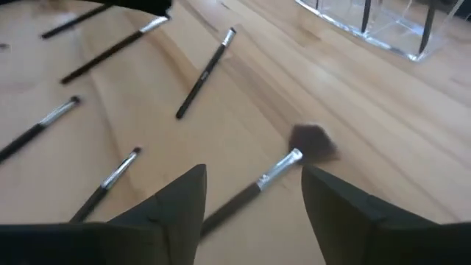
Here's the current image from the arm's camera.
[request] Find the depth of the purple-brown tuft located at <311, 140>. I need it in m.
[reply] approximately 0.182 metres
[request] How far left or right should I steer the arm to line up with the purple-brown tuft located at <311, 140>, in m?
[reply] 0.049 metres to the right
